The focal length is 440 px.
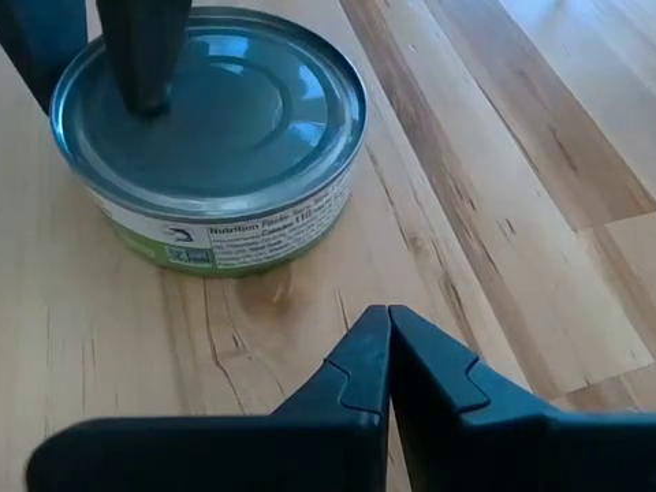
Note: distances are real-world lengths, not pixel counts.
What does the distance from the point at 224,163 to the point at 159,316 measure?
1.85 inches

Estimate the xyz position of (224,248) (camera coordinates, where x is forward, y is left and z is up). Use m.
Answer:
(0.127, 0.029, -0.001)

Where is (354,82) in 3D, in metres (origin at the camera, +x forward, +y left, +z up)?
(0.146, -0.009, 0.054)

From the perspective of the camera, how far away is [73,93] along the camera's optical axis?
0.437 feet

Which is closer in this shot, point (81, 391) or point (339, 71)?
point (81, 391)

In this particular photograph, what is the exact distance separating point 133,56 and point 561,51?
197mm

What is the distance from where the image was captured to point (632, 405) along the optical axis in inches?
4.87

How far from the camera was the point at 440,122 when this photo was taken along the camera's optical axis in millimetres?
179

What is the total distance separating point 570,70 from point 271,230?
17.5cm

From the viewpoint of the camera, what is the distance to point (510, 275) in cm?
14.3

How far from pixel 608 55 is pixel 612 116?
0.049 meters

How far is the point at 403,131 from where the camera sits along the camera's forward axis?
0.572 ft

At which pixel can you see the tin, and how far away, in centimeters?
(212, 137), 13.2 centimeters

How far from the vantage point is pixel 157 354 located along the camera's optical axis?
12.1cm

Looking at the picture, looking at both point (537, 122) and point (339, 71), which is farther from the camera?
point (537, 122)

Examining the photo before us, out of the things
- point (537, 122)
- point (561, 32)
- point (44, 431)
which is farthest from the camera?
point (561, 32)

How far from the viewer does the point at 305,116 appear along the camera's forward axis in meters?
0.138

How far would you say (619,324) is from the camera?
13.7cm
